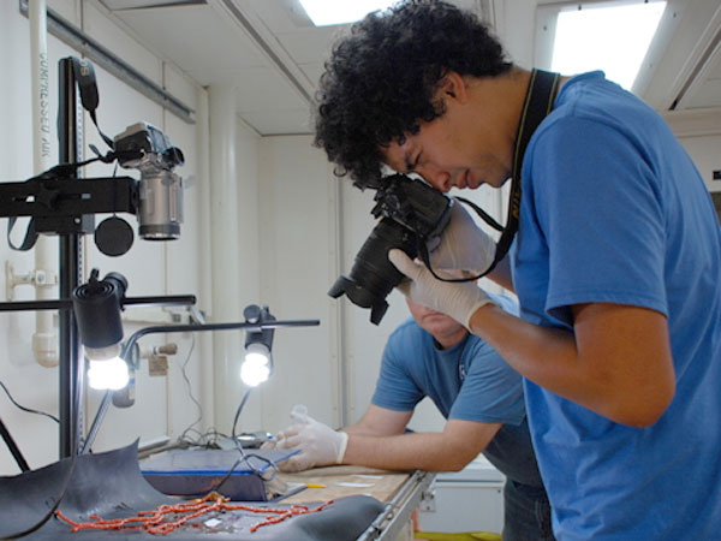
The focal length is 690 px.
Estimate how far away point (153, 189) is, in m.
1.146
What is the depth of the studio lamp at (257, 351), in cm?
172.3
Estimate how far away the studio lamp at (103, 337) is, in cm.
109.7
